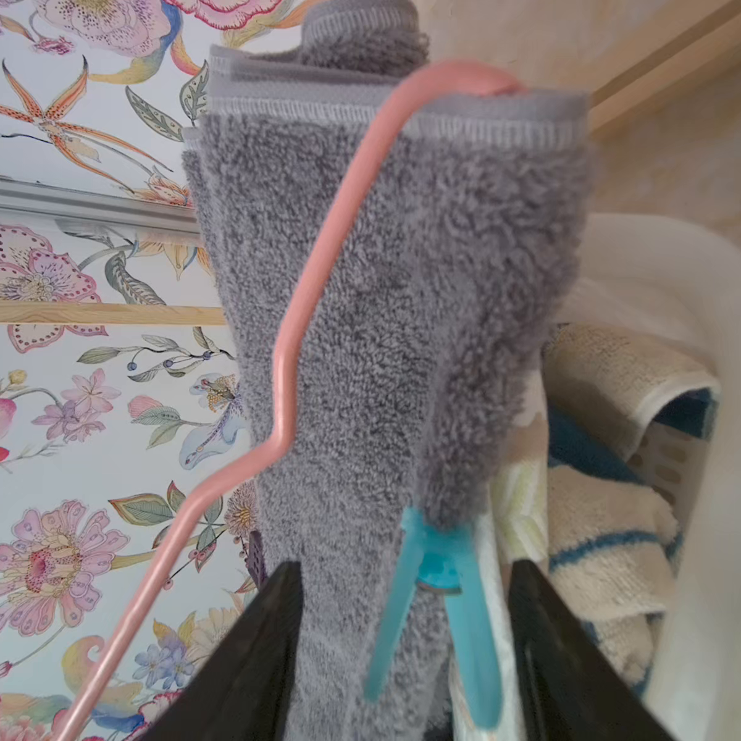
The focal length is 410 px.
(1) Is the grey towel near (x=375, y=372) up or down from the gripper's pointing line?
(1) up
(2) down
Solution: (1) up
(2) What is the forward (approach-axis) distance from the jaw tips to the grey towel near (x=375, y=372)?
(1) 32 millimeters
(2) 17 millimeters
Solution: (1) 32 millimeters
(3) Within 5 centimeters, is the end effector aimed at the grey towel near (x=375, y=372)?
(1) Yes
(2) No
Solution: (1) Yes
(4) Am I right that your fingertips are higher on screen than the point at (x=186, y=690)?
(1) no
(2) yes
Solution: (2) yes
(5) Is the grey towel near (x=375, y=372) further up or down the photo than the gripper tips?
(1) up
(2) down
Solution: (1) up
